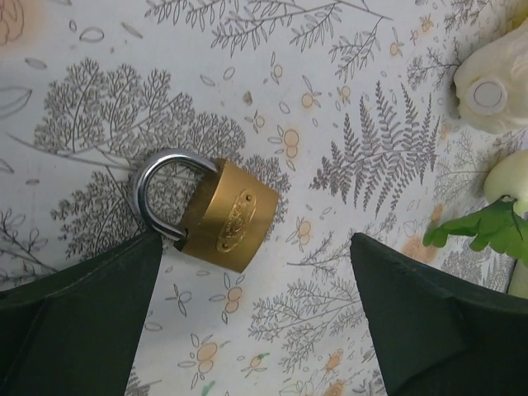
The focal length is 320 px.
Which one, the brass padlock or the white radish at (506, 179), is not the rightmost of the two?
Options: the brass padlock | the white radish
the brass padlock
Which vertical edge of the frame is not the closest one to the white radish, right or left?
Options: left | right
left
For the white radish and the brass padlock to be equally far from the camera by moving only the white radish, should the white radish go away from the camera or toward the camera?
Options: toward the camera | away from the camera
toward the camera
